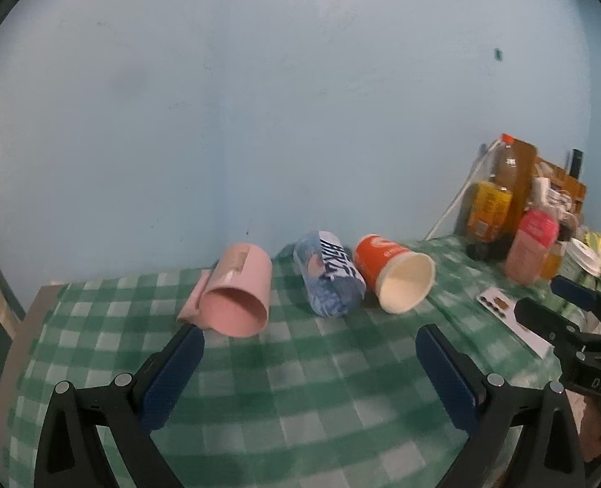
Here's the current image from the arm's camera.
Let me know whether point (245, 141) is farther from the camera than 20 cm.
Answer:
Yes.
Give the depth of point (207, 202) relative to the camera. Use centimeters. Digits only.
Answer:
34.2
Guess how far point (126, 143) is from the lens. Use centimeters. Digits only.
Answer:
26.2
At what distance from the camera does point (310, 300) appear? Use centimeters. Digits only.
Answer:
29.6
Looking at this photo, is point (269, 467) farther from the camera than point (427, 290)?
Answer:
No.
